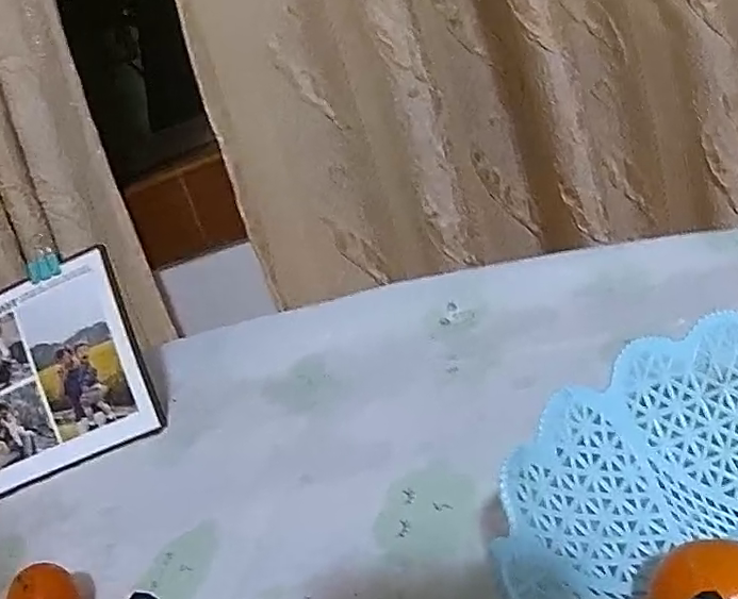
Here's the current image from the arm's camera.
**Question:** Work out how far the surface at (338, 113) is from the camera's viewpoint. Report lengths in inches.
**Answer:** Depth: 27.6 inches.

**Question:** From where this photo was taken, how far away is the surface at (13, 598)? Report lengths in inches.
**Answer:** Somewhere near 9.8 inches.

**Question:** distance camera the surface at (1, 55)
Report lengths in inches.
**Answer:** Roughly 26.1 inches from the viewpoint.

